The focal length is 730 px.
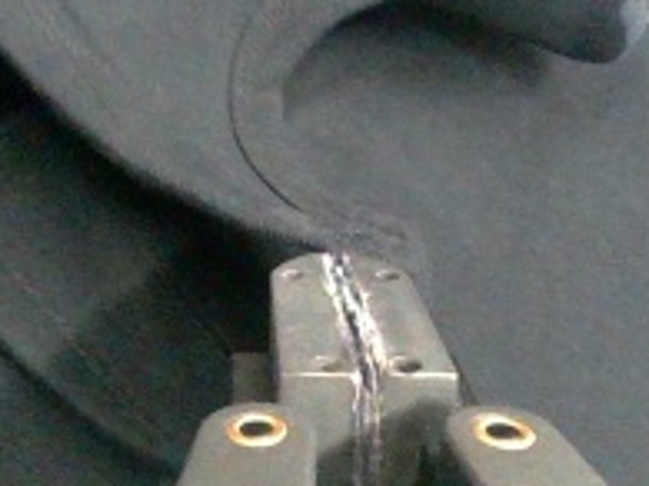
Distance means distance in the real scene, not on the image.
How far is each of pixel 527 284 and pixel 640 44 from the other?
15.7cm

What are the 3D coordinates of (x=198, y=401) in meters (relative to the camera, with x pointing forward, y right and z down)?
(0.130, -0.023, 0.029)

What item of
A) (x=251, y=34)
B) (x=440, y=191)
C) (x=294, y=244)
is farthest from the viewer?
(x=440, y=191)

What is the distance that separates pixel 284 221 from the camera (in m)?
0.148

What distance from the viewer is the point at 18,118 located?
15.9 centimetres

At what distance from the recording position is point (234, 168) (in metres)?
0.165

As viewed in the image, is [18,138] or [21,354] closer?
[21,354]

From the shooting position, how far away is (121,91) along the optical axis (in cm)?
15.6

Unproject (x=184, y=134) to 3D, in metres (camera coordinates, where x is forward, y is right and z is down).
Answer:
(0.162, -0.032, -0.024)

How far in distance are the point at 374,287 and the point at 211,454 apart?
0.043 metres

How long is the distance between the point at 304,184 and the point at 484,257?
5.9 cm

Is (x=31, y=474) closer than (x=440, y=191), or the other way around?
(x=31, y=474)

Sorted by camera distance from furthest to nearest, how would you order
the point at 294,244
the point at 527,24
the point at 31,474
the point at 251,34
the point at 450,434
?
1. the point at 527,24
2. the point at 251,34
3. the point at 294,244
4. the point at 31,474
5. the point at 450,434

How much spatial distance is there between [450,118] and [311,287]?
14.0cm

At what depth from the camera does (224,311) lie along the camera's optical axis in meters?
0.151

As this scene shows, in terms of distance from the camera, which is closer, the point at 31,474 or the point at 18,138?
the point at 31,474

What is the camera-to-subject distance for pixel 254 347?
0.484 feet

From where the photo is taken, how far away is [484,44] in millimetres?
256

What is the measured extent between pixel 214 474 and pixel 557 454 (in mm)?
32

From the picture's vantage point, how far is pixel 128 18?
0.169 meters

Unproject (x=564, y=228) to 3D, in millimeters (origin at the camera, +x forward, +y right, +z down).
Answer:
(225, 72, -4)

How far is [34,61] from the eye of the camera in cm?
13.7

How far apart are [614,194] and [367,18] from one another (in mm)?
99
